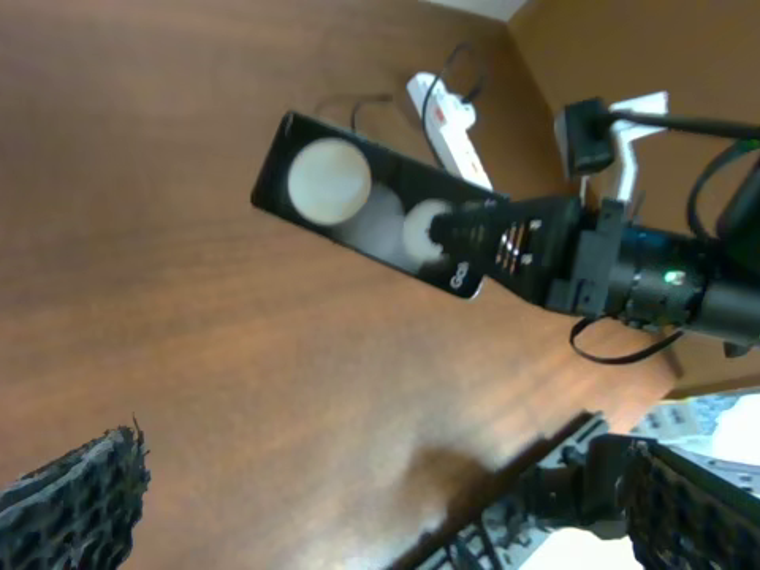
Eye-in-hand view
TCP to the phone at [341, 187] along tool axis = 0.270 m.
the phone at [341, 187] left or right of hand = Left.
